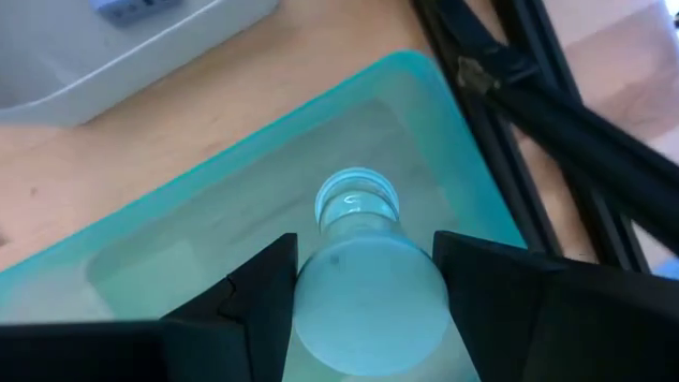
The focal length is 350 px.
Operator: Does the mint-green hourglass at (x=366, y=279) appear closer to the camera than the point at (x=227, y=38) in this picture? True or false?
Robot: true
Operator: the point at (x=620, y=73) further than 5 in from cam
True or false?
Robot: true
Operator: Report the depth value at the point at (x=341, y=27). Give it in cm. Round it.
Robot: 23 cm
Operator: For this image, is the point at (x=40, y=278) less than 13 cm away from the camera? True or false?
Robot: false
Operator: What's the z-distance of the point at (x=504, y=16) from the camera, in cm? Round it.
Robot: 23 cm
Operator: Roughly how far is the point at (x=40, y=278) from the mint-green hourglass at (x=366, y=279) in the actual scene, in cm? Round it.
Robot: 24 cm
